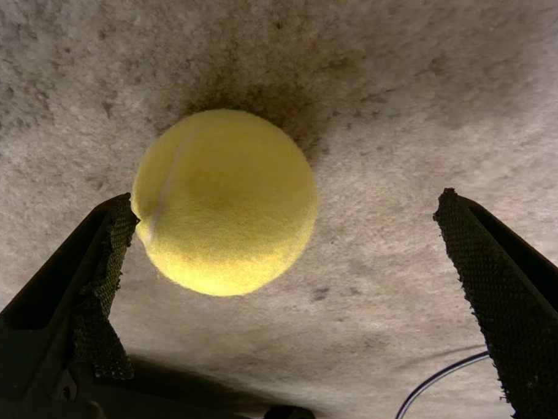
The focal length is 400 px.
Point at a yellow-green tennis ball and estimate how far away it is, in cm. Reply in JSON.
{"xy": [225, 186], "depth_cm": 12.0}
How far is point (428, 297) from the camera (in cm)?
26.7
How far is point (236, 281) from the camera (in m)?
0.135
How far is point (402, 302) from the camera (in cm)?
27.7
